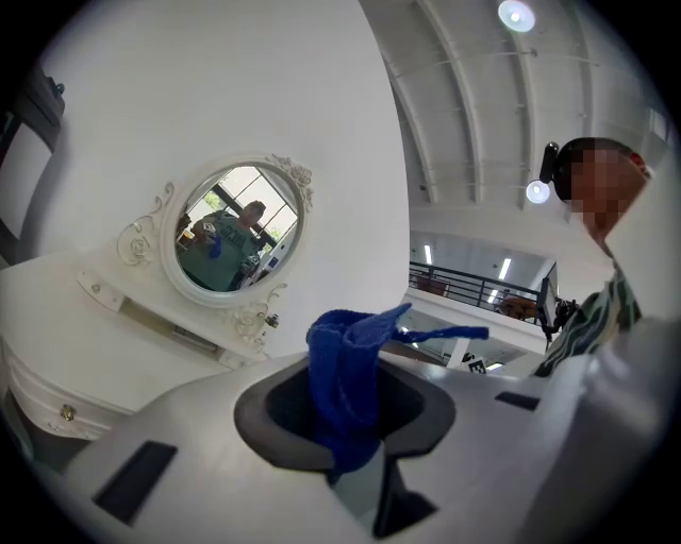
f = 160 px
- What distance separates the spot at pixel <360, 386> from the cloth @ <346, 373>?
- 1 cm
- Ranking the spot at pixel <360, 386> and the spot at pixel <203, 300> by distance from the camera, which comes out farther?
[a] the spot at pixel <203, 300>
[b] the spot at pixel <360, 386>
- a
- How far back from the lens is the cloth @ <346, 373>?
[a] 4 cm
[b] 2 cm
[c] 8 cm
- c
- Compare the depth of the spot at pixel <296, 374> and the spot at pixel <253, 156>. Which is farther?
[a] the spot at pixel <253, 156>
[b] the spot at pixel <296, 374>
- a
